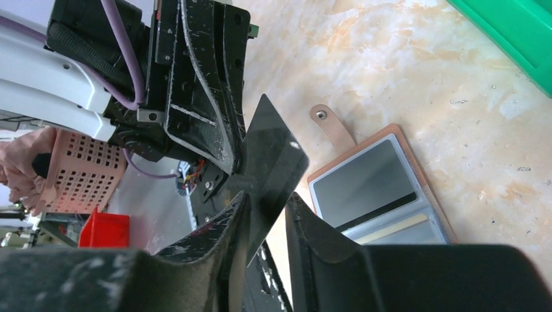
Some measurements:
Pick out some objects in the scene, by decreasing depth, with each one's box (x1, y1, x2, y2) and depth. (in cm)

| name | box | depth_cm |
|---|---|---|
| pink plastic basket | [33, 130, 126, 215] | 75.1 |
| pink cloth | [0, 127, 57, 210] | 67.2 |
| red plastic bin | [78, 209, 130, 248] | 61.6 |

